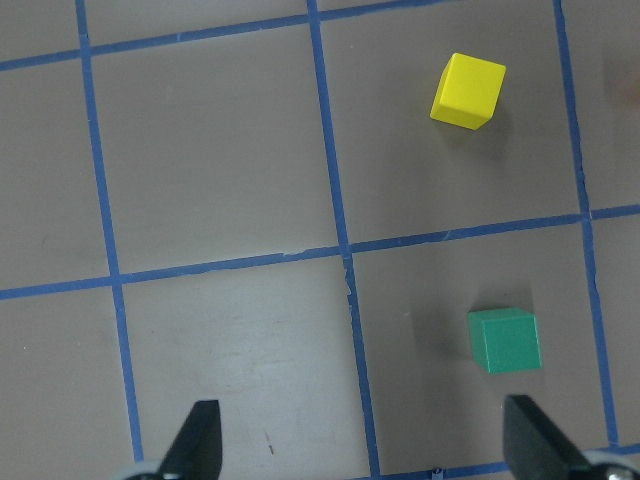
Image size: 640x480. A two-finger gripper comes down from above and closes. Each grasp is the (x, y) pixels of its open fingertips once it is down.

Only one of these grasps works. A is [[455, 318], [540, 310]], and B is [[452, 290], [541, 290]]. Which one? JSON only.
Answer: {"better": "A", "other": "misses"}

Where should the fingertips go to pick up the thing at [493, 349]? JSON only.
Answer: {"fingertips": [[456, 343], [543, 327]]}

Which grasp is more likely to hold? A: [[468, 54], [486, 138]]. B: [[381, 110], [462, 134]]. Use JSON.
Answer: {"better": "A", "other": "slips"}

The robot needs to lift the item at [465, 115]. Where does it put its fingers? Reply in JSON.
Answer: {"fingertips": [[427, 85], [499, 106]]}

